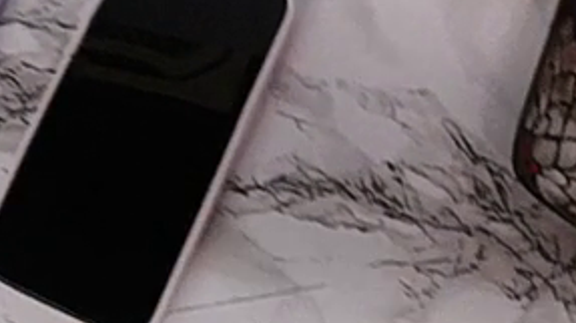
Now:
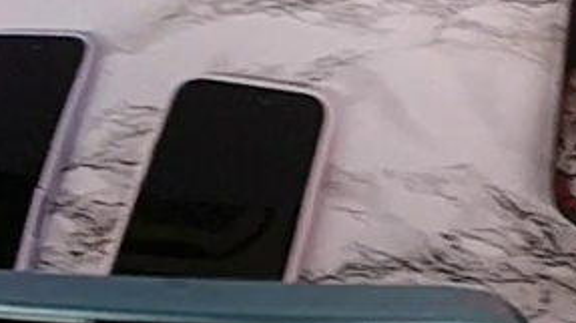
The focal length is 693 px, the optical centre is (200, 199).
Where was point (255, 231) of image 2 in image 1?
[188, 128]
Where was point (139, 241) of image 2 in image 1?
[63, 119]
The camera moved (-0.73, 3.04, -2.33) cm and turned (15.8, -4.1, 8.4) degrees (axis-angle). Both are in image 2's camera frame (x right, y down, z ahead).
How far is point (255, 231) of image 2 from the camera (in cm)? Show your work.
Same point in image 1: (188, 128)
Lens distortion: small
Without the rotation = (188, 128) rotated by (-15.8, 4.1, -8.4) degrees = (242, 319)
Parallax in y = 319 − 231 = 88 px
Pixels from centre = 319 − 199 = 120 px
Depth = (focal length × move down − pixels from centre × move ahead) ÷ parallax = (693 × 3.04 − 120 × (-2.33)) ÷ 88 = (2106.72 − (-279.6)) ÷ 88 = 2386.32 ÷ 88 = 27.1 cm
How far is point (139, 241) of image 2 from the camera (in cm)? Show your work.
Same point in image 1: (63, 119)
Lens distortion: small
Without the rotation = (63, 119) rotated by (-15.8, 4.1, -8.4) degrees = (117, 328)
Parallax in y = 328 − 241 = 87 px
Pixels from centre = 328 − 199 = 129 px
Depth = (focal length × move down − pixels from centre × move ahead) ÷ parallax = (693 × 3.04 − 129 × (-2.33)) ÷ 87 = (2106.72 − (-300.57)) ÷ 87 = 2407.29 ÷ 87 = 27.7 cm
